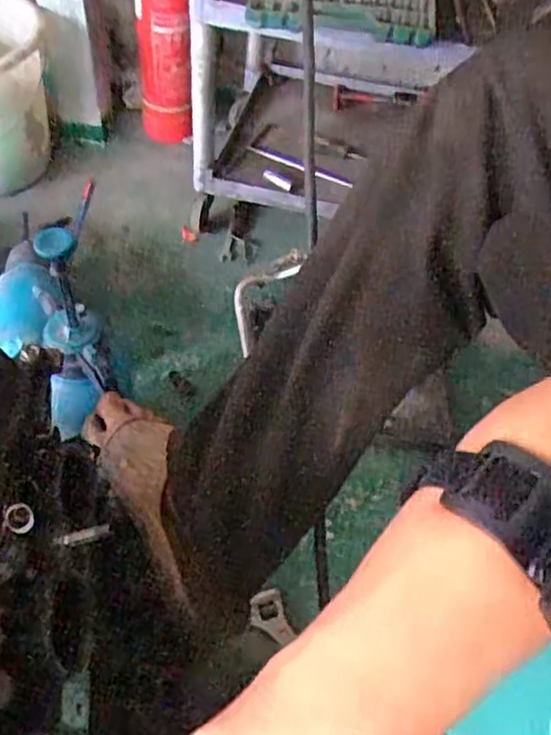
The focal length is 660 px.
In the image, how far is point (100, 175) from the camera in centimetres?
151.1

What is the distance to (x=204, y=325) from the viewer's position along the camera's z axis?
121.2 centimetres

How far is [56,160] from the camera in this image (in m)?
1.40

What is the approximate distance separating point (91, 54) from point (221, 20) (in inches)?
16.08

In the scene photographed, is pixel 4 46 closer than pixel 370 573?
No

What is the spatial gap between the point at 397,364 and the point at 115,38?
1256 mm

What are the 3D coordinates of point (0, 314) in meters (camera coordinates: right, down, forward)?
(-0.459, -0.088, 1.072)

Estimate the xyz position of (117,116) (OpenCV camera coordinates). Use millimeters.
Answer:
(-362, -575, 1475)

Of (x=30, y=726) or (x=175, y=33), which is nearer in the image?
(x=30, y=726)

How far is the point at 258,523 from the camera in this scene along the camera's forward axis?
56.9 cm

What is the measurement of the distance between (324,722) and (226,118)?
1.66 meters

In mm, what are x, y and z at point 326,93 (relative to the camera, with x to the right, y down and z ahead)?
(115, -626, 1503)

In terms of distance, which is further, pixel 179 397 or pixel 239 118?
pixel 239 118

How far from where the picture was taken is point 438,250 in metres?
0.48

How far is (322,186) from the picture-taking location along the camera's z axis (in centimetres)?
131.6

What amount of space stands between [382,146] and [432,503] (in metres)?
1.36

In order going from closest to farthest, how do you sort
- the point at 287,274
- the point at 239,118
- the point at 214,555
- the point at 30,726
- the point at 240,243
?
the point at 30,726 → the point at 214,555 → the point at 287,274 → the point at 240,243 → the point at 239,118

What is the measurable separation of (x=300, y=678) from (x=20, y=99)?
1.21 m

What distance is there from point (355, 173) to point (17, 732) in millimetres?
1365

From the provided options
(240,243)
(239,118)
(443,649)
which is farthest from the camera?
(239,118)

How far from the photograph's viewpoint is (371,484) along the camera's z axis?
0.56 meters

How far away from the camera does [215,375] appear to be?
3.819 ft

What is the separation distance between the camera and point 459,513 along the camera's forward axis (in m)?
0.26
